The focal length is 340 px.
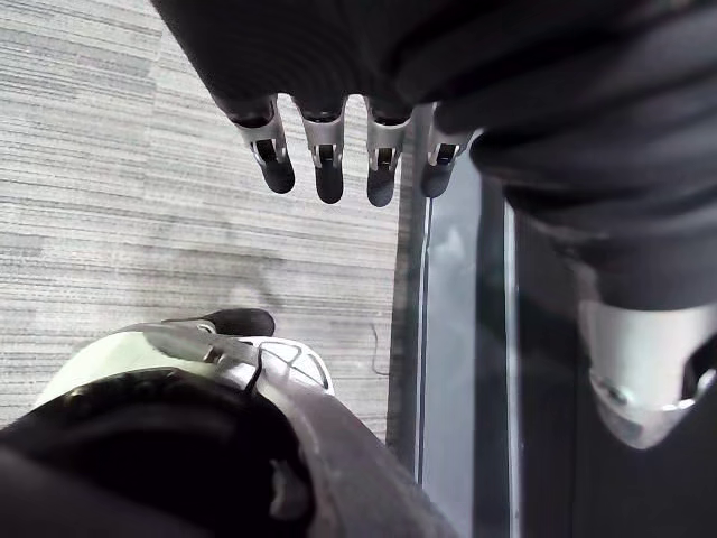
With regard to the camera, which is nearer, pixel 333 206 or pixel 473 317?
pixel 473 317

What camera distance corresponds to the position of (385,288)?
0.701m

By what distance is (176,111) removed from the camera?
58.6cm

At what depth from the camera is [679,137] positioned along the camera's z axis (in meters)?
0.052

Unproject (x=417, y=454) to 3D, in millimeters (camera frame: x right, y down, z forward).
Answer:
(78, 278, 544)

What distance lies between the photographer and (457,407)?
0.577m

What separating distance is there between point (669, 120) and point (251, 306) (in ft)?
2.023

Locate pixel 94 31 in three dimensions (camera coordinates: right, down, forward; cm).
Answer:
(-45.2, -41.0, 55.2)

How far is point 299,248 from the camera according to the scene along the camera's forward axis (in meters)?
0.644

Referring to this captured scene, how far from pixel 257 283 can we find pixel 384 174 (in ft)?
1.639

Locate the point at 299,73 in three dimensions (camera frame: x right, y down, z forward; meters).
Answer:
(-0.015, -0.046, 0.075)

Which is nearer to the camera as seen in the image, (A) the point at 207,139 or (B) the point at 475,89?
(B) the point at 475,89

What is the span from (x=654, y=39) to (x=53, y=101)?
0.759 meters

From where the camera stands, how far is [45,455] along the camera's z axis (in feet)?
0.411

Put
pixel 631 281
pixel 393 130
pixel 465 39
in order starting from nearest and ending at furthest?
pixel 465 39 < pixel 631 281 < pixel 393 130

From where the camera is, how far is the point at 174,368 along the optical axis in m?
0.197

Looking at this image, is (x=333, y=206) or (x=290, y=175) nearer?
(x=290, y=175)

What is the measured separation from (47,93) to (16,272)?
28.2 centimetres

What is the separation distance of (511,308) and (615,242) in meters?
0.601

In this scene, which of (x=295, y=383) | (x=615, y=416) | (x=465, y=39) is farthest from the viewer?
(x=295, y=383)

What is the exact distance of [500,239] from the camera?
632 millimetres

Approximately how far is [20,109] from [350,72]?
71.8cm

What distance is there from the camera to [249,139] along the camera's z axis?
130 mm
